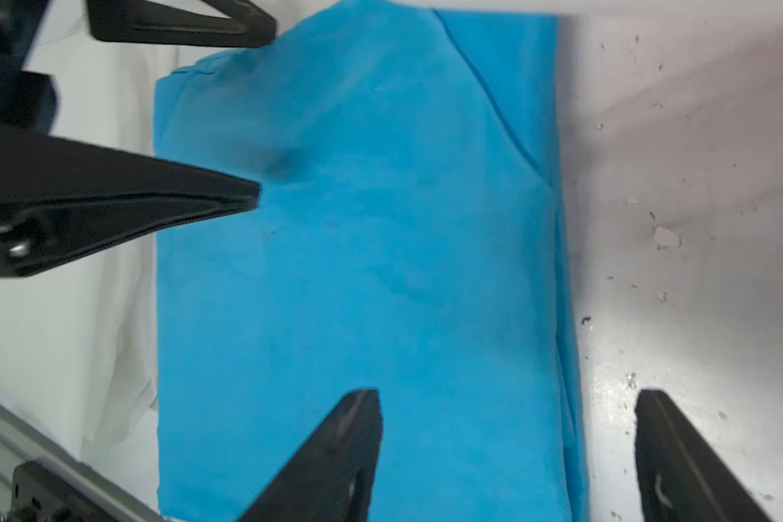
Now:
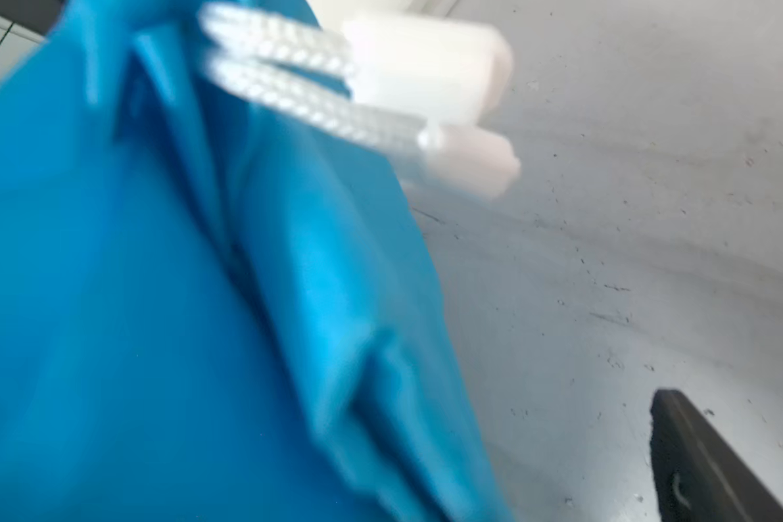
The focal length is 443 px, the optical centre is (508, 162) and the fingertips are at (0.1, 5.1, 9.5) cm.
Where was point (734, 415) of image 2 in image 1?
[609, 306]
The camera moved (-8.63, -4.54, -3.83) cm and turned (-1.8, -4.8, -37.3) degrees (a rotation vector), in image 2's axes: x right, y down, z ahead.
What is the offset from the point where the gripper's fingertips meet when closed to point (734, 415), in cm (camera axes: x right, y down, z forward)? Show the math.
Same point in image 1: (609, 306)
Lens distortion: small
Without the rotation = (609, 306) rotated by (1.8, 4.8, 37.3) degrees = (540, 337)
Disparity in x = 540 - 734 = -194 px
Pixels from centre = 540 - 508 = 32 px
Depth = (focal length * move right - pixels from centre * move ahead) / disparity = (443 * (-8.63) - 32 * (-3.83)) / (-194) = (-3823.09 - (-122.56)) / (-194) = -3700.53 / (-194) = 19.1 cm
Right of the camera: about 9.8 cm
Down from the camera: about 10.2 cm
From the fingertips = (right, down, depth) - fingertips = (9.8, 10.2, 19.1) - (0.1, 5.1, 9.5) = (9.7, 5.1, 9.6) cm
Is that point where the fingertips would close? no
